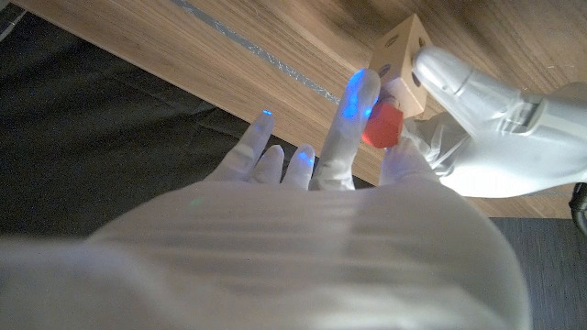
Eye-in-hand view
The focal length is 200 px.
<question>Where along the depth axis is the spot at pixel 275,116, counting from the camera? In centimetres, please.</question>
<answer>Relative to the camera, the spot at pixel 275,116 sits at a depth of 52.3 centimetres.</answer>
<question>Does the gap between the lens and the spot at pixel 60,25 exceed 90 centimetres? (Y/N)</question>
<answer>N.</answer>
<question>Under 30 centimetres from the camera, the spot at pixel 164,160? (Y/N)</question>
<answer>N.</answer>
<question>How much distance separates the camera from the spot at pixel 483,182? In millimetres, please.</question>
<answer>From the viewpoint of this photo, the spot at pixel 483,182 is 169 millimetres away.</answer>
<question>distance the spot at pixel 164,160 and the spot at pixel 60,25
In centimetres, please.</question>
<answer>The Euclidean distance from the spot at pixel 164,160 to the spot at pixel 60,25 measures 30.6 centimetres.</answer>
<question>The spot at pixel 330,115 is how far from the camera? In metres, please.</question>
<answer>Seen from the camera, the spot at pixel 330,115 lies at a depth of 0.458 metres.</answer>
